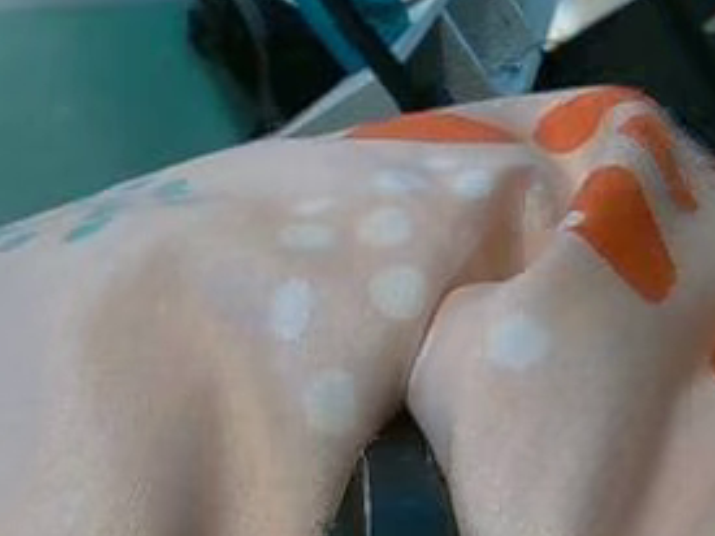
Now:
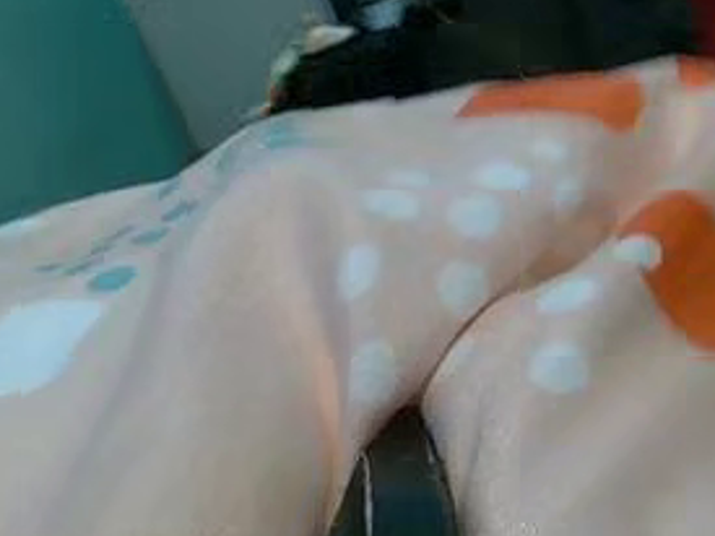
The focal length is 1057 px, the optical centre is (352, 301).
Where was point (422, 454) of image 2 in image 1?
on the gripper
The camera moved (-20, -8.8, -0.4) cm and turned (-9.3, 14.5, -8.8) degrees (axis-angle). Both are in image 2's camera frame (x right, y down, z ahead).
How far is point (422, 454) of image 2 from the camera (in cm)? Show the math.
In image 1: it moves with the camera, so can't triangulate
Estimated depth ≈ 9.1 cm
